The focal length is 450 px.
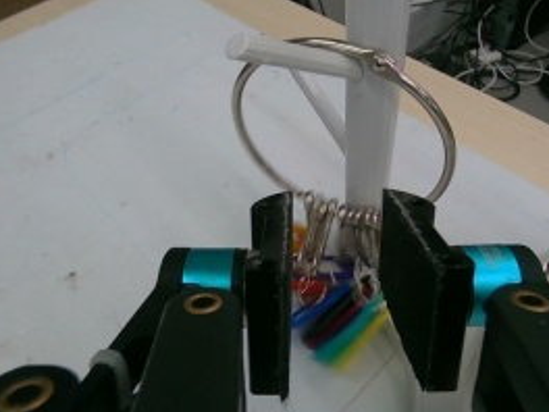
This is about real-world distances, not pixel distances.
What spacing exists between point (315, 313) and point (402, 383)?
0.053 metres

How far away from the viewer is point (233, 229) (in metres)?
0.277

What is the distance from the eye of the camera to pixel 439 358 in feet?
0.270

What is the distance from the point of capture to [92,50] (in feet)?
1.402

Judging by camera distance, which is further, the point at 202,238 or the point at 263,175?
the point at 263,175

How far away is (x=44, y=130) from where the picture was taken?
363mm

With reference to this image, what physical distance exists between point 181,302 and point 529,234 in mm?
245

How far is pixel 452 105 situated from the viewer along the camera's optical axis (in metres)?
0.333

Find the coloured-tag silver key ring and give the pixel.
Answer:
[340,130]

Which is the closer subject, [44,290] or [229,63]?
[44,290]

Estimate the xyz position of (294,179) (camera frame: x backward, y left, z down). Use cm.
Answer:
(-29.6, -1.3, -1.7)

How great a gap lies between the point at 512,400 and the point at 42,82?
0.437m

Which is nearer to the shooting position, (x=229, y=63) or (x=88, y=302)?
(x=88, y=302)

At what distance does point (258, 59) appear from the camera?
0.119 m

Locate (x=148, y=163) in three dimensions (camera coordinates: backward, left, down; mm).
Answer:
(-324, 89, -30)

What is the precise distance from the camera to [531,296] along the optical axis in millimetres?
71

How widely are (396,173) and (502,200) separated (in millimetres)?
65

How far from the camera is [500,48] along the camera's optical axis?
140.6cm
